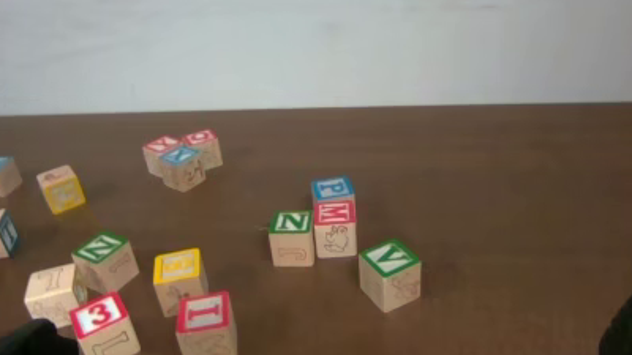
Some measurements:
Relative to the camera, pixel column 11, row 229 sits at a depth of 430 millimetres.
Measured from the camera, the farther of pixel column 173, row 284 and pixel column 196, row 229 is pixel column 196, row 229.
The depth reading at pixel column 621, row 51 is 550 millimetres.
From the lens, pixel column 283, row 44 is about 601 millimetres away.
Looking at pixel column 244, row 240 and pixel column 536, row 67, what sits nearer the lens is pixel column 244, row 240.
